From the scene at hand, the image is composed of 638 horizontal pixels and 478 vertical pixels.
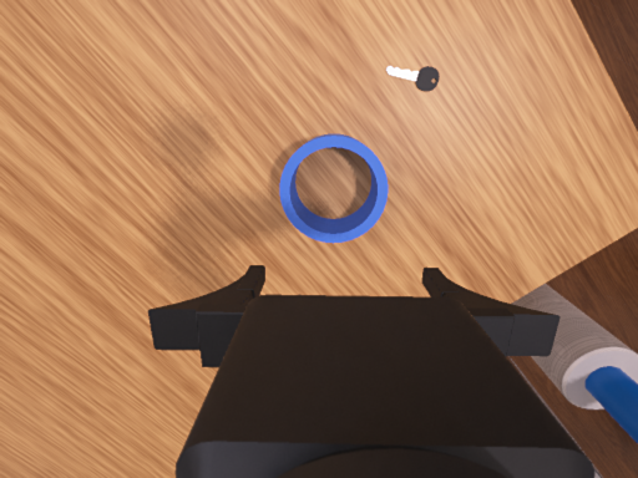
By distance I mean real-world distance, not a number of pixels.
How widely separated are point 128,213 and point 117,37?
164 mm

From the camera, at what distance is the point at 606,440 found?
5.378 ft

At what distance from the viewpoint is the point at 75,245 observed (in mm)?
364

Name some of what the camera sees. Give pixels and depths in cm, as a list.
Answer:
- key (419,77): 29.2 cm

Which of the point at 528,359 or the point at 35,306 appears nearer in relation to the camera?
the point at 35,306

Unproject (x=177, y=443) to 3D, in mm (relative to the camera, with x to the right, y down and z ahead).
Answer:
(-199, 289, 463)

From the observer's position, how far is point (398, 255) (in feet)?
1.159

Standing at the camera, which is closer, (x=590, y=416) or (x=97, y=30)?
(x=97, y=30)

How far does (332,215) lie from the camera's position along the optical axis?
1.119 ft

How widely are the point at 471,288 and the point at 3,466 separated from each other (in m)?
0.715

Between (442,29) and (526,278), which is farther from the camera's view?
(526,278)

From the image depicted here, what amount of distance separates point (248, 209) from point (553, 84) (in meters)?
0.306

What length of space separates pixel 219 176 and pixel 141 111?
0.303ft

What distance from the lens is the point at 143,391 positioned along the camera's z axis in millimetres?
432

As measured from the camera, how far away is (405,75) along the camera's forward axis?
11.49 inches

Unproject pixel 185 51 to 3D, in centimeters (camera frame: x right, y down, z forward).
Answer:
(-12.0, -16.8, 29.4)

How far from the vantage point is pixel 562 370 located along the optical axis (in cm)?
38.0

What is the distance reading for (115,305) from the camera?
15.30 inches
